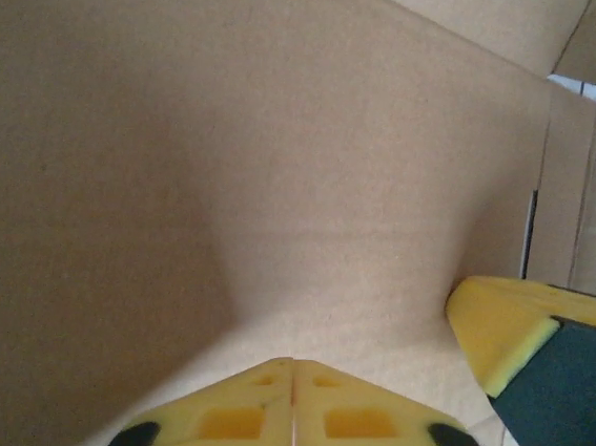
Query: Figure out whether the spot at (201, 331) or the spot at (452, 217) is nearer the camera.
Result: the spot at (201, 331)
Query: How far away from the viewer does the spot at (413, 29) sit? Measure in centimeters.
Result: roughly 13.6 cm
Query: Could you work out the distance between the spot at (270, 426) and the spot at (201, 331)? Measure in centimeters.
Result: roughly 4.3 cm
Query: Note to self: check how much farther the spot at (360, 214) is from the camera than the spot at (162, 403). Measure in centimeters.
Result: roughly 3.3 cm
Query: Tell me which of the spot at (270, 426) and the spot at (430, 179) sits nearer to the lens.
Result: the spot at (270, 426)
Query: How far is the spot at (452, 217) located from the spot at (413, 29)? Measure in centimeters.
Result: roughly 7.0 cm
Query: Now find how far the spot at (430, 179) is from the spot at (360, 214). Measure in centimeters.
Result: roughly 3.7 cm
